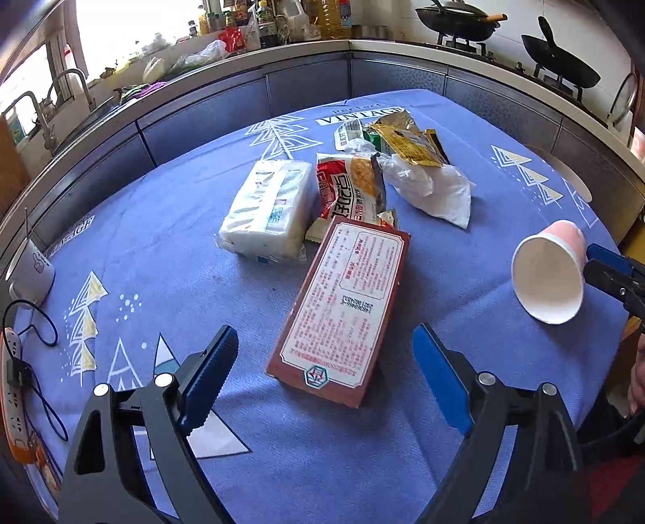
Compute the depth of the white plastic bag located at (435, 190) in camera coordinates.
a. 8.4 inches
b. 16.0 inches
c. 30.4 inches
Answer: a. 8.4 inches
Please estimate how far the white tissue pack located at (266, 210) lies from the red snack wrapper located at (351, 190).
a. 6.9 inches
b. 4.4 inches
c. 2.8 inches
d. 1.7 inches
Answer: c. 2.8 inches
Can I get the width of the red-brown printed carton located at (347, 306)?
a. 2.2 inches
b. 1.5 inches
Answer: a. 2.2 inches
I need the actual distance from the red-brown printed carton located at (347, 306) to the white plastic bag located at (435, 190), not the on-screen one.
a. 6.0 inches
b. 9.7 inches
Answer: a. 6.0 inches
How far do you reckon the blue tablecloth located at (161, 250) is from the yellow foil wrapper located at (407, 141)?
a. 18.1 inches
b. 11.2 inches
c. 4.3 inches
d. 6.9 inches
Answer: b. 11.2 inches
Check which of the yellow foil wrapper located at (407, 141) and the red-brown printed carton located at (347, 306) is farther from the camera.
a. the red-brown printed carton
b. the yellow foil wrapper
Answer: b. the yellow foil wrapper
